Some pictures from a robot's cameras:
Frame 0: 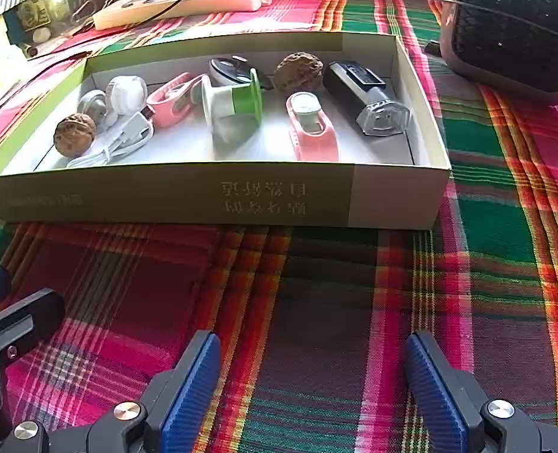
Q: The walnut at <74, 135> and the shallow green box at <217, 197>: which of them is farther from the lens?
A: the walnut
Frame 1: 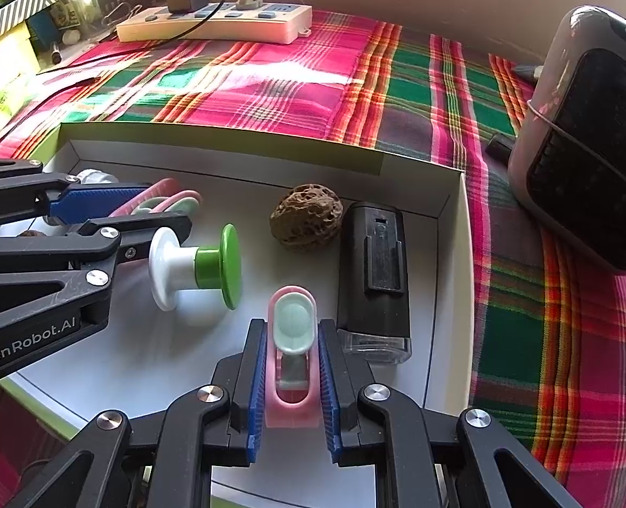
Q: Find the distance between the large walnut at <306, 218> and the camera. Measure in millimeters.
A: 130 mm
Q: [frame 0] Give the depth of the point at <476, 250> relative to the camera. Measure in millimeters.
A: 141 mm
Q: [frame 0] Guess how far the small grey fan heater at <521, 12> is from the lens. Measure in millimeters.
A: 177 mm
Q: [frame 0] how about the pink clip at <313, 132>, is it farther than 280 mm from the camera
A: nope
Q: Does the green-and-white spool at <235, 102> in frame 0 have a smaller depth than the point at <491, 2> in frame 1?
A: yep
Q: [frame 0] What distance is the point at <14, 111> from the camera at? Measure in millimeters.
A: 290 mm
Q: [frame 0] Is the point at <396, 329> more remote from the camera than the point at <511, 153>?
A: nope
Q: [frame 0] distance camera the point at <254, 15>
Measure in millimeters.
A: 370 mm
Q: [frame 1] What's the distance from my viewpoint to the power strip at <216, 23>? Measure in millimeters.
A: 278 mm
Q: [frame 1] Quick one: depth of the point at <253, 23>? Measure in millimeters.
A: 270 mm
